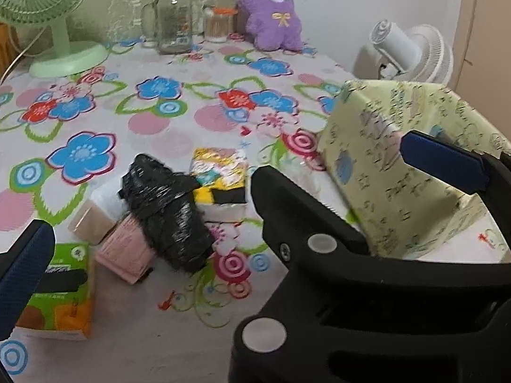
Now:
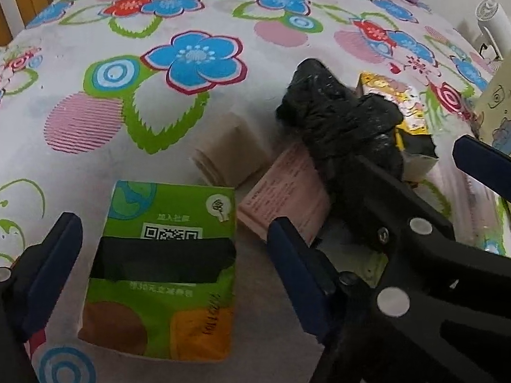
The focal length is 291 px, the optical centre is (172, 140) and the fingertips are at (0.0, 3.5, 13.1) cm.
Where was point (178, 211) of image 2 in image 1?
[57, 257]
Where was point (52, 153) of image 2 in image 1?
out of view
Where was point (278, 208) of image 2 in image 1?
[120, 252]
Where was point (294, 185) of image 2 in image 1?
[131, 237]
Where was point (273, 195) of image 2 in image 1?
[117, 244]
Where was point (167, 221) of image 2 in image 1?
[53, 262]
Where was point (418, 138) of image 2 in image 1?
[230, 191]
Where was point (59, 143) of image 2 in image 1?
out of view
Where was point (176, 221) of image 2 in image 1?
[56, 262]
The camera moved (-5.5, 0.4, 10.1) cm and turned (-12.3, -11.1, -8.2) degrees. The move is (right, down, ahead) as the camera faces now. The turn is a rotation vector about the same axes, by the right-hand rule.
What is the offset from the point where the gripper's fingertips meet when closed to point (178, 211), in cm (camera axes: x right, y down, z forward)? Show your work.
Same point in image 1: (57, 257)
Lens distortion: too large to triangulate
Depth by eye: about 11.3 cm
Right of the camera = (x - centre x) * depth / focal length = (178 - 172) * 11.3 / 291 = 0.2 cm
Down from the camera = (y - centre y) * depth / focal length = (211 - 140) * 11.3 / 291 = 2.8 cm
Offset = (right, down, depth) - fingertips = (0.2, 2.8, 11.3) - (0.0, 3.5, 13.1) = (0.2, -0.7, -1.8) cm
Between the fingers? maybe
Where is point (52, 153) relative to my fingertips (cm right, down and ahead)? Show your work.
Same point in image 1: out of view, so can't triangulate
Depth by eye: about 16.8 cm
Right of the camera: about -7.4 cm
Down from the camera: about 0.8 cm
Offset = (right, down, depth) - fingertips = (-7.4, 0.8, 16.8) - (0.0, 3.5, 13.1) = (-7.4, -2.7, 3.7) cm
Between the fingers? no
